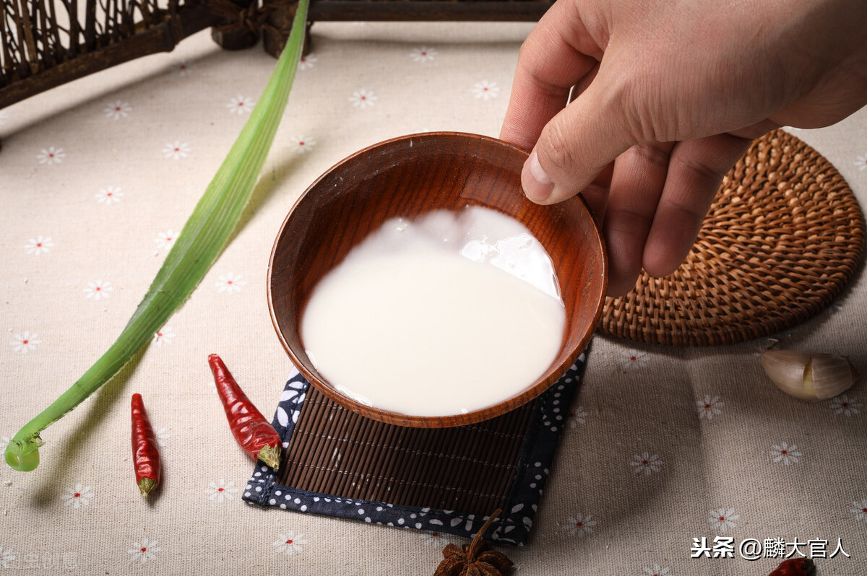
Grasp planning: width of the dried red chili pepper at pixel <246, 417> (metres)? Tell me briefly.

Close to 0.012m.

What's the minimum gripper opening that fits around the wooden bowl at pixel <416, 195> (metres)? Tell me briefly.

Looks like 0.122m.

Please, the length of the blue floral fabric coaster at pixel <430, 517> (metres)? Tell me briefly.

It's about 0.115m long.

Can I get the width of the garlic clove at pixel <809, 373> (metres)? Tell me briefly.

About 0.018m.

